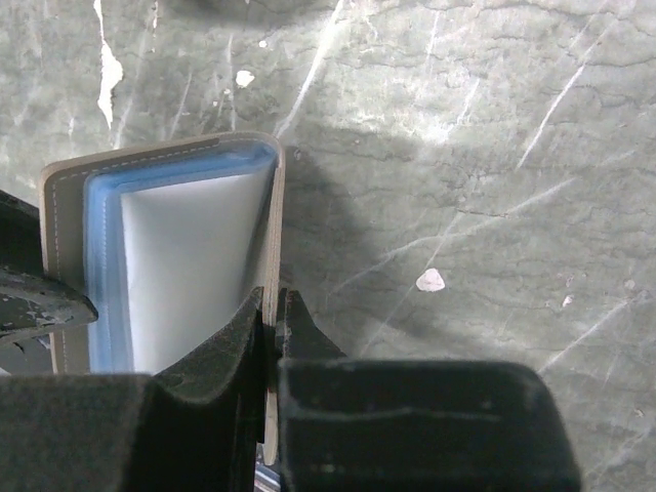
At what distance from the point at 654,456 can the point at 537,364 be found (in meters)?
0.04

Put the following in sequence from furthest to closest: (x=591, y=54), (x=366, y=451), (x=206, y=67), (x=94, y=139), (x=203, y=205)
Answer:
1. (x=94, y=139)
2. (x=206, y=67)
3. (x=203, y=205)
4. (x=591, y=54)
5. (x=366, y=451)

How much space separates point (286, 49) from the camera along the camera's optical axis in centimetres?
16.3

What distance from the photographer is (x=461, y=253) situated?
158 millimetres

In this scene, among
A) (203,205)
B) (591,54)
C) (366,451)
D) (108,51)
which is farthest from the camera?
(108,51)

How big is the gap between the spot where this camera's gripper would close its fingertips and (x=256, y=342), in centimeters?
4.8

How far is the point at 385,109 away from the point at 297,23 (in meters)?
0.04

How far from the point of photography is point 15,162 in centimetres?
26.8

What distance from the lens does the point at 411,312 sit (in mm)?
174

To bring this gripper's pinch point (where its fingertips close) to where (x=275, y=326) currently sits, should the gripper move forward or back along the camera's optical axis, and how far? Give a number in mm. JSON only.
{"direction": "back", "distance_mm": 38}

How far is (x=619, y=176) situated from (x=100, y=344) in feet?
0.56

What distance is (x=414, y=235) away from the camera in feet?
0.54

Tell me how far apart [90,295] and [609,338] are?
16.8cm

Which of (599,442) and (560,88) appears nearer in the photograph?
(560,88)

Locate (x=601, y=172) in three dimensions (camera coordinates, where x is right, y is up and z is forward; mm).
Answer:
(78, 21, 132)

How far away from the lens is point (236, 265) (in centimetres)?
15.8

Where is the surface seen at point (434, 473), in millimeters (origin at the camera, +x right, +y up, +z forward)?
(7, -15, 30)

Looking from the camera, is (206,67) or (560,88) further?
(206,67)

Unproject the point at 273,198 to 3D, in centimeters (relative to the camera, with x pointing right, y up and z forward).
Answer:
(-1.8, 1.6, 14.6)

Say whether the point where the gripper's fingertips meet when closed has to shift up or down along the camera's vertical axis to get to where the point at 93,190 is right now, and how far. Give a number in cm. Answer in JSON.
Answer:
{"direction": "up", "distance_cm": 3.5}

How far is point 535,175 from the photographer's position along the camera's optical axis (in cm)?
14.0

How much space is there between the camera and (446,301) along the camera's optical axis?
166mm

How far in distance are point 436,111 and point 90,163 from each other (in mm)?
109

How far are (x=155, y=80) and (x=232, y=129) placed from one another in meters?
0.05

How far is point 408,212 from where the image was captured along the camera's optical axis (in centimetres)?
16.2

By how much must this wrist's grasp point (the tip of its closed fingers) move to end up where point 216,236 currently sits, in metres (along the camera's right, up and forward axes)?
(-0.022, 0.021, 0.004)

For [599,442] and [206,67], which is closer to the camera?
[599,442]
